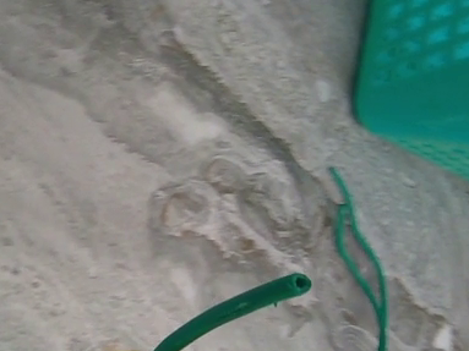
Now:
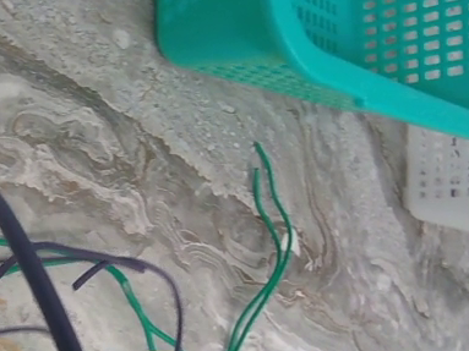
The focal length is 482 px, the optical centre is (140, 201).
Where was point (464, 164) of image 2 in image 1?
out of view
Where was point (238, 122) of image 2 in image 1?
[415, 199]
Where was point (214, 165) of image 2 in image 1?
[385, 242]
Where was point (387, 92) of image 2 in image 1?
out of view
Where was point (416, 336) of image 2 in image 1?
out of view
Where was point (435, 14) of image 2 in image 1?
out of view
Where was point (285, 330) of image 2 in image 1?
out of view
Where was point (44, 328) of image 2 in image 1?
out of view
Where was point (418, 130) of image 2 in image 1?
out of view
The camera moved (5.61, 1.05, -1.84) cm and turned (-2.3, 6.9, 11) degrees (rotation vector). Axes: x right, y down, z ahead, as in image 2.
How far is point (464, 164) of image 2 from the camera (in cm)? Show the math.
Same point in image 1: out of view, so can't triangulate
Estimated depth ≈ 37.4 cm
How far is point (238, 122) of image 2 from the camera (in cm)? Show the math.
Same point in image 1: (415, 199)
Lens distortion: small
Corrected for the turn = (415, 199) rotated by (2.3, -6.9, -11) degrees = (337, 136)
Shift in x = 337 - 238 = 99 px
Pixels from centre = 337 - 140 = 197 px
Depth = (focal length * move right - pixels from centre * move ahead) / shift = (482 * 5.61 - 197 * (-1.84)) / 99 = (2704.02 - (-362.48)) / 99 = 3066.5 / 99 = 31.0 cm
